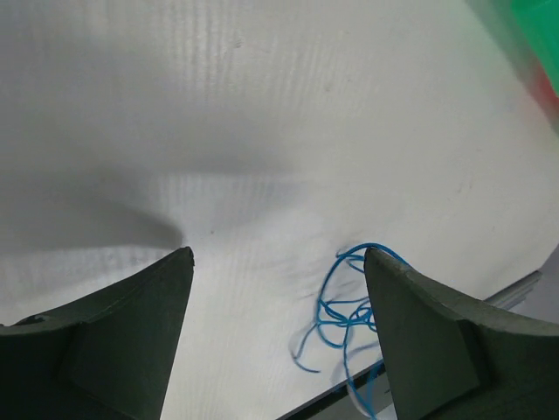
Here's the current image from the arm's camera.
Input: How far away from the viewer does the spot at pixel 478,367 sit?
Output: 6.4 cm
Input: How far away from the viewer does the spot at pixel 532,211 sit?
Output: 42.6 cm
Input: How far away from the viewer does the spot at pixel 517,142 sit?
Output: 29.0 cm
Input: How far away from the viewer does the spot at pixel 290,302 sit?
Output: 22.5 cm
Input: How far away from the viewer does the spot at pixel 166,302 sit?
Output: 11.6 cm
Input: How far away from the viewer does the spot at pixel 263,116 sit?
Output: 13.8 cm
